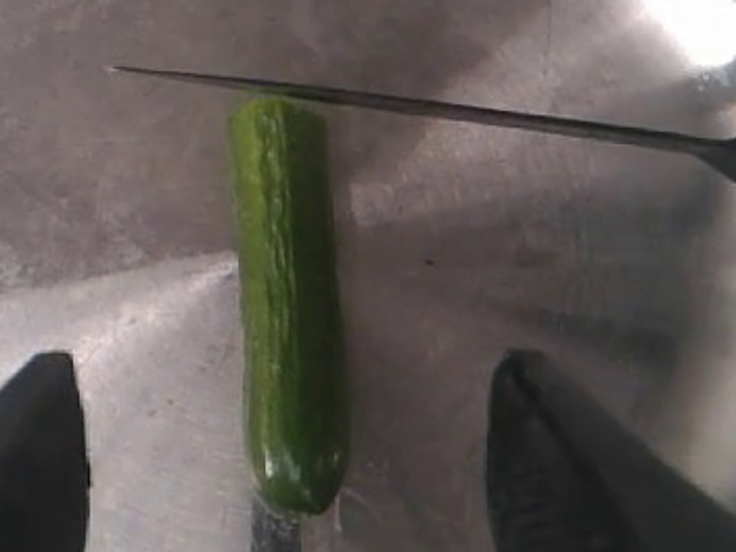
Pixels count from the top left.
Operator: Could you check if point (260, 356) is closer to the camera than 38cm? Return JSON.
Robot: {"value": true}
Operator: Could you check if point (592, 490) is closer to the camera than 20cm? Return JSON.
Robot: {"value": true}
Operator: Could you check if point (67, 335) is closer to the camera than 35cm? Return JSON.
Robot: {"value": true}
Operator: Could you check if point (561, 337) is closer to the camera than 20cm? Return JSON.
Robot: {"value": false}
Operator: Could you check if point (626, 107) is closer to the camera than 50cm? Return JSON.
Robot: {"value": true}
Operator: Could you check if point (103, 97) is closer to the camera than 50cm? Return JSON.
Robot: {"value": true}
